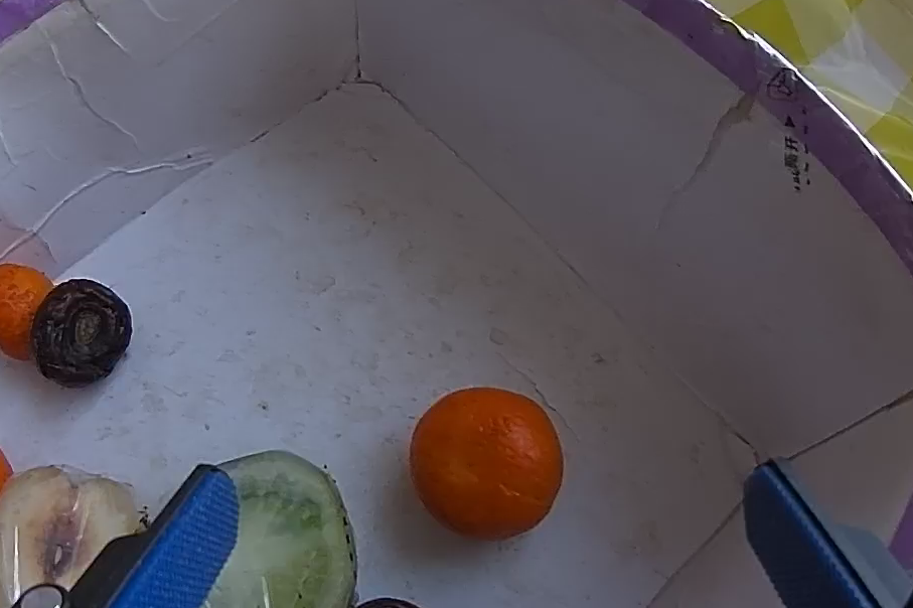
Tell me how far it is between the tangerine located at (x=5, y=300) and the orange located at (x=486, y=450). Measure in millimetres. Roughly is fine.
178
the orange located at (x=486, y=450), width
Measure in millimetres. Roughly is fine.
43
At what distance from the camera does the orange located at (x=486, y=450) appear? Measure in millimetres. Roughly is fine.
164
